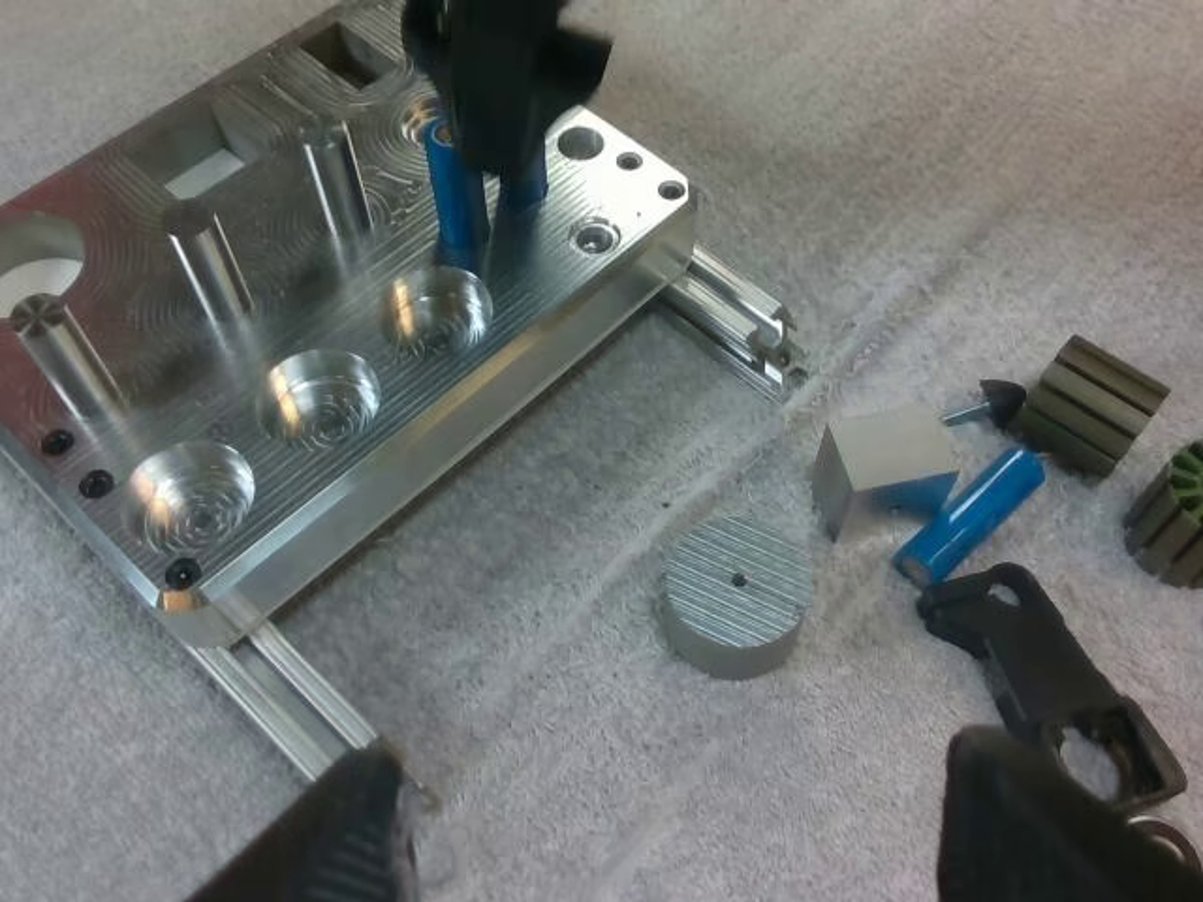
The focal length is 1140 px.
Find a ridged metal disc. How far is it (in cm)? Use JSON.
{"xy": [737, 602], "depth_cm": 38.1}
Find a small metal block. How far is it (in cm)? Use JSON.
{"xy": [884, 461], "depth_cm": 39.9}
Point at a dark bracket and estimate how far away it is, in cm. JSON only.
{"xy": [1049, 690], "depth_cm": 38.2}
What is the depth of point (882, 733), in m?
0.388
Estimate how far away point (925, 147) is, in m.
0.531
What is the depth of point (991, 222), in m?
0.507
